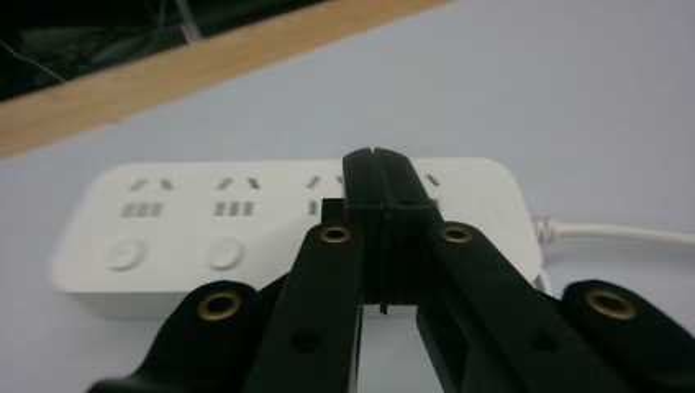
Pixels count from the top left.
Input: what is distance of the point at (561,53) to the camera
(Unit: centimeters) Reply in plain English.
Output: About 28.3cm from the camera.
Input: what is distance of the point at (625,257) to the camera
(Unit: centimeters) Reply in plain English.
Output: About 17.9cm from the camera.
Input: what is distance of the point at (661,58) to the camera
(Unit: centimeters) Reply in plain English.
Output: About 27.5cm from the camera.
Input: what is distance of the point at (328,22) to the camera
(Unit: centimeters) Reply in plain English.
Output: About 35.4cm from the camera.
Input: what is distance of the point at (184,228) to the camera
(Unit: centimeters) Reply in plain English.
Output: About 16.0cm from the camera.
